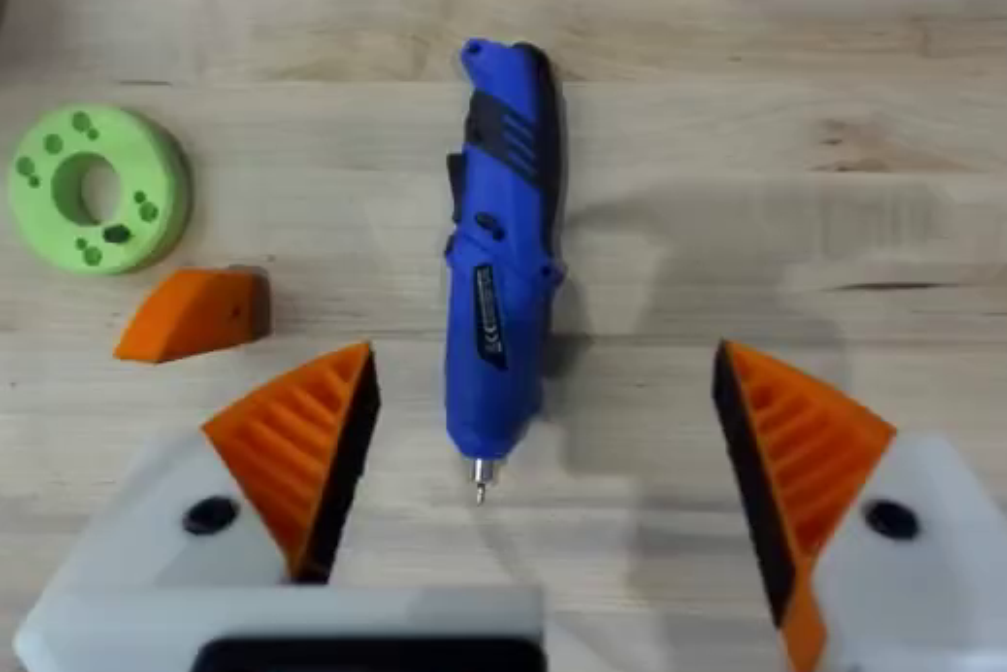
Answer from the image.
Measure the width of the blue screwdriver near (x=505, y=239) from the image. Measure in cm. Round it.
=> 6 cm.
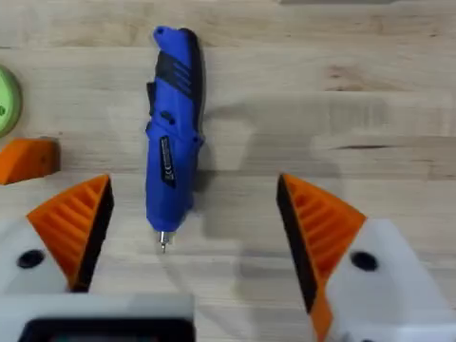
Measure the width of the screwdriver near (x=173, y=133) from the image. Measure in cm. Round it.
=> 6 cm.
